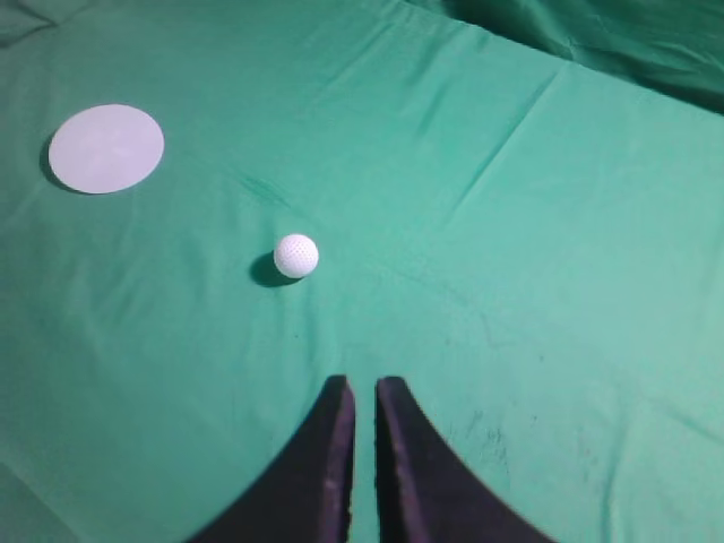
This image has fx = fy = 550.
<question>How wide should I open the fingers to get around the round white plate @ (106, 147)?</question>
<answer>0.124 m</answer>
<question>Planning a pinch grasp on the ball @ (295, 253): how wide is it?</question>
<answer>0.040 m</answer>
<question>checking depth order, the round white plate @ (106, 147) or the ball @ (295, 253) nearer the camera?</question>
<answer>the ball</answer>
